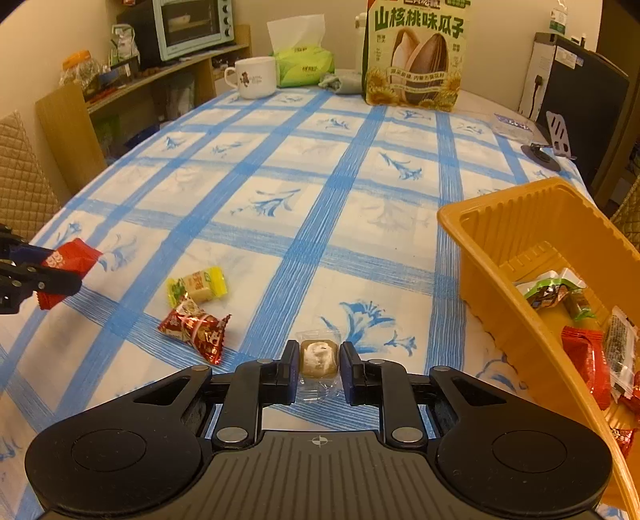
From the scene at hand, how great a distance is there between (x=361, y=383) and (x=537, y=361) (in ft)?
0.41

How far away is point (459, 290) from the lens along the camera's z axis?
0.21 meters

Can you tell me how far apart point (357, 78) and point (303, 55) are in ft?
0.51

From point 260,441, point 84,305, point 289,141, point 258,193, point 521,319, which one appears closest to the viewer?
point 260,441

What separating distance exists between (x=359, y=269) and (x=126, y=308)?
193mm

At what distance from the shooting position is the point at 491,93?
0.88 meters

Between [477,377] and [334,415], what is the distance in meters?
0.10

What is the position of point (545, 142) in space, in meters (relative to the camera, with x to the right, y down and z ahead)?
(0.486, -0.289, 0.457)

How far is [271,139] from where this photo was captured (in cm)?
38.4

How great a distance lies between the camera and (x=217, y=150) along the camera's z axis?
0.37 meters

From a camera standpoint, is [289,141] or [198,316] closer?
[198,316]

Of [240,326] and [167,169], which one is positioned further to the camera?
[167,169]

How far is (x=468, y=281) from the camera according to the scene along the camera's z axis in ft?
0.62

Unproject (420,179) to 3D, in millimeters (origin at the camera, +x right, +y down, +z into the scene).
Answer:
(116, -113, 319)

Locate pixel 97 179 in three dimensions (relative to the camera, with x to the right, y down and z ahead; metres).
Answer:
(-0.351, -0.155, 0.359)

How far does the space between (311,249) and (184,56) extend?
118.6cm

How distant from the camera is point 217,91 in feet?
3.36

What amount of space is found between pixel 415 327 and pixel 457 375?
11.9 centimetres

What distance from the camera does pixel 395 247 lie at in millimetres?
248

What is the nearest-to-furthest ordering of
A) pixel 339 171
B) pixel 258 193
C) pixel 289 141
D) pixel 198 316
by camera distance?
pixel 198 316 < pixel 258 193 < pixel 339 171 < pixel 289 141

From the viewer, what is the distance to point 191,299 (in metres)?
0.19

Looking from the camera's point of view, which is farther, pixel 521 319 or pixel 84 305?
pixel 84 305

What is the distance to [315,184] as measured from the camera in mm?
308
